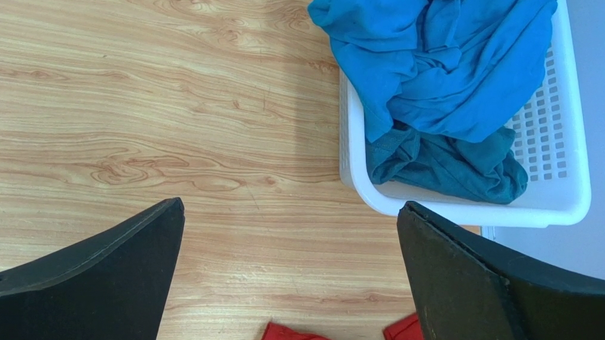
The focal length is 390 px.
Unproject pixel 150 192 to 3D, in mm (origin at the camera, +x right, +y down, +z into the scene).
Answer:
(-137, 20, 341)

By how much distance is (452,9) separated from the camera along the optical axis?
0.980ft

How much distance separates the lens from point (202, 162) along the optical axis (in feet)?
1.189

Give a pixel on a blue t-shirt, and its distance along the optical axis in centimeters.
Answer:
(443, 33), 30.1 centimeters

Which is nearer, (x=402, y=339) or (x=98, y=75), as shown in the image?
(x=98, y=75)

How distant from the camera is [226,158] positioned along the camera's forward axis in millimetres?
372

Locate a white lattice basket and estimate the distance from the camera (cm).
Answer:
(559, 194), 39.2 cm

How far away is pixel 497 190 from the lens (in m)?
0.353

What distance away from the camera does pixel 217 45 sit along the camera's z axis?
1.279 ft

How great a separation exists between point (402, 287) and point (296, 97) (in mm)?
232

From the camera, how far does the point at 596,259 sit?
406mm

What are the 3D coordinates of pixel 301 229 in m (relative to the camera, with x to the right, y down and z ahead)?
(-0.002, 0.059, 0.386)

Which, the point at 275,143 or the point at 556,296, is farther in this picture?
the point at 275,143

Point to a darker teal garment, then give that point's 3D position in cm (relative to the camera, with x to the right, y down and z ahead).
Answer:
[443, 167], at (13.1, -0.2, 36.3)

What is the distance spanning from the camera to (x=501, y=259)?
0.291 feet

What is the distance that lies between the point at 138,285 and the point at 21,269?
0.031 meters

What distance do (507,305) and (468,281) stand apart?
0.016 metres

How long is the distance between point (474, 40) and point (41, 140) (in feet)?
1.260

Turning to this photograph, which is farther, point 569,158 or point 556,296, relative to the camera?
point 569,158

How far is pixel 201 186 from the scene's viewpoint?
0.359m
